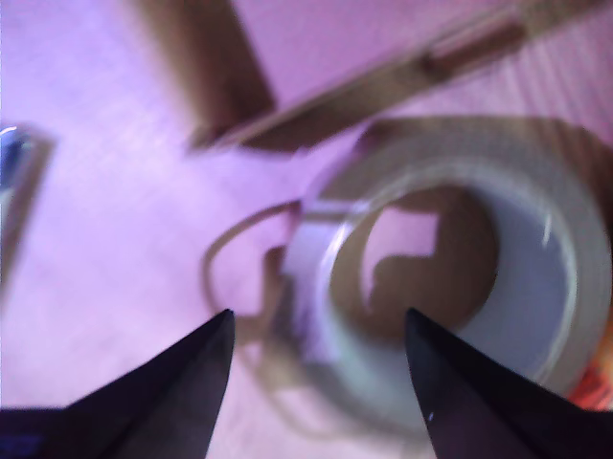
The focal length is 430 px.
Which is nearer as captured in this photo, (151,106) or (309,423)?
(151,106)

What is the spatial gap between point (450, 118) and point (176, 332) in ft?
0.474

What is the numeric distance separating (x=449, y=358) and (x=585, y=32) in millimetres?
149

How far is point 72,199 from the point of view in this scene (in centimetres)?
17.4

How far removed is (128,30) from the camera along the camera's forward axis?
164mm

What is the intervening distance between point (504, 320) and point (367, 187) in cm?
8.6

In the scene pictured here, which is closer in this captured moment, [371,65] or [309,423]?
[371,65]

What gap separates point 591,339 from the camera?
0.149 metres

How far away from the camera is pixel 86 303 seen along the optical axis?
0.597ft

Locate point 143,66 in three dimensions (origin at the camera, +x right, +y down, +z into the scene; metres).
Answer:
(-0.064, -0.062, 0.167)

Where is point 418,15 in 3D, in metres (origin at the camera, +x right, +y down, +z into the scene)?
(0.040, -0.082, 0.167)

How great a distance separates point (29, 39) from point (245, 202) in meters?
0.100

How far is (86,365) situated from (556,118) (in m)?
0.221

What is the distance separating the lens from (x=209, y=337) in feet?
0.358

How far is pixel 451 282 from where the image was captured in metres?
0.189

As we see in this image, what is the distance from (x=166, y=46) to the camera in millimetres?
165

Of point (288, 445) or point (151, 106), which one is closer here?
point (151, 106)

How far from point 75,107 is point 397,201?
132 mm

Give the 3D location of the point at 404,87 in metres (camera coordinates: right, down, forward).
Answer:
(0.037, -0.056, 0.173)

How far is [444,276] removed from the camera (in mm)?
188

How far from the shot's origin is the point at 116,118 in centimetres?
17.0
